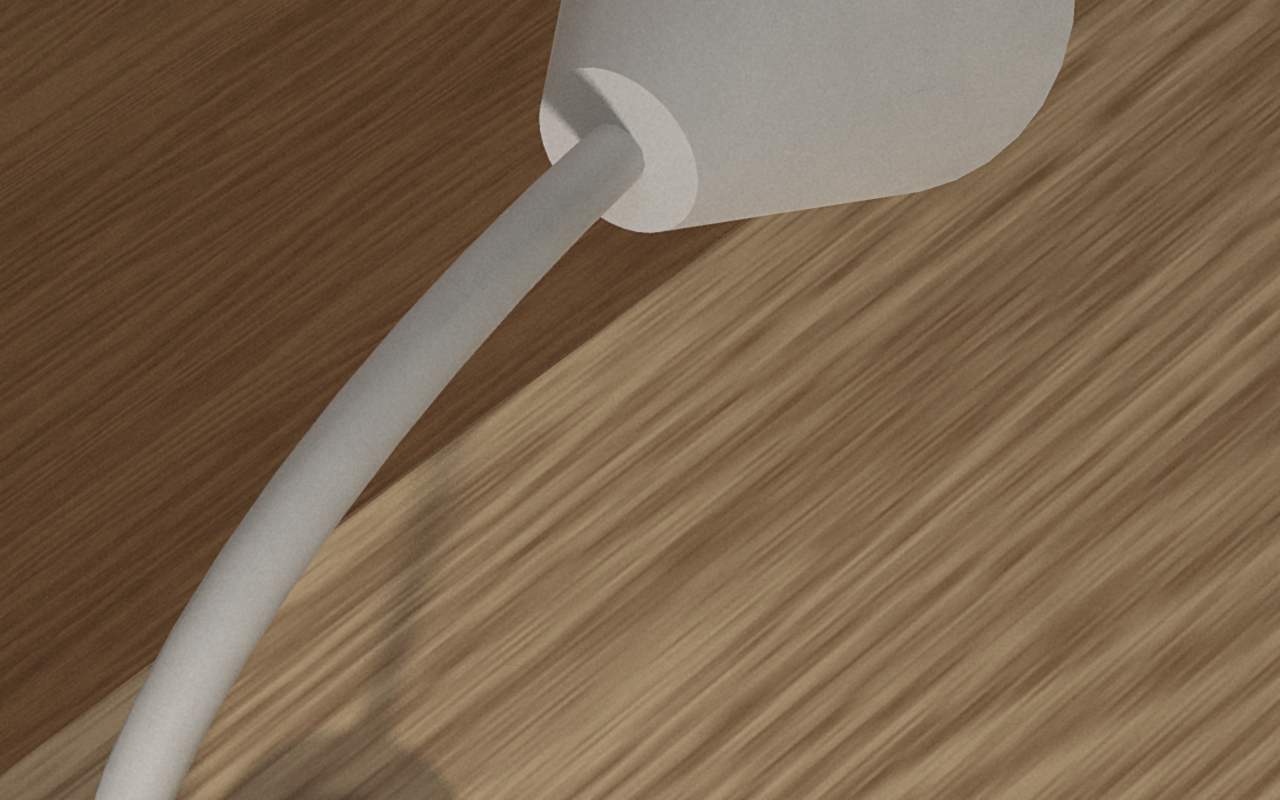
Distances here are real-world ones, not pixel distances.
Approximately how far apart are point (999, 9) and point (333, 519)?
0.179 m

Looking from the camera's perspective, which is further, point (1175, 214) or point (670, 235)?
point (670, 235)

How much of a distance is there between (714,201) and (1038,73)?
8.9 cm

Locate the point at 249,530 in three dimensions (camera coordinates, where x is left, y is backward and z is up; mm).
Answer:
(69, -236, -23)

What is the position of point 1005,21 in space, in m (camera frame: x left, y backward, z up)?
(-0.081, -0.296, 0.084)

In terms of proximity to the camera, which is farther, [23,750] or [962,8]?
[23,750]

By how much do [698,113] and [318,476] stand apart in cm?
10.4

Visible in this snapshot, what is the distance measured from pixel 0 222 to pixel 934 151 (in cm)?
138.9

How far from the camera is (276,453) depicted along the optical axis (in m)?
1.392

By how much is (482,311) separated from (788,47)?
8.5cm

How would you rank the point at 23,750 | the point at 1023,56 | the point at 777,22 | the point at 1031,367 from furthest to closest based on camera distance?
the point at 23,750, the point at 1031,367, the point at 1023,56, the point at 777,22

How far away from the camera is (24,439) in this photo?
139.7cm

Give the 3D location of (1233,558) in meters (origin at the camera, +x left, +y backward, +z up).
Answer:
(-0.287, -0.646, -0.077)

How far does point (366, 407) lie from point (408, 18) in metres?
1.384

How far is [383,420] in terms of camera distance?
0.786 ft

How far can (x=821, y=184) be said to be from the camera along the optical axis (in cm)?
30.3

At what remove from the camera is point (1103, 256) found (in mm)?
689

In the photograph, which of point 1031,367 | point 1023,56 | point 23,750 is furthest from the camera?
point 23,750

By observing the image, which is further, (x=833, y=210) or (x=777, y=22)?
(x=833, y=210)

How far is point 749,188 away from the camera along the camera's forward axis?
0.942 feet

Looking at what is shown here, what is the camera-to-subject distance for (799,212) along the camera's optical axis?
2.286 feet

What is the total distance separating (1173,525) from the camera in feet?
2.135

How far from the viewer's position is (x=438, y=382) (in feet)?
0.808
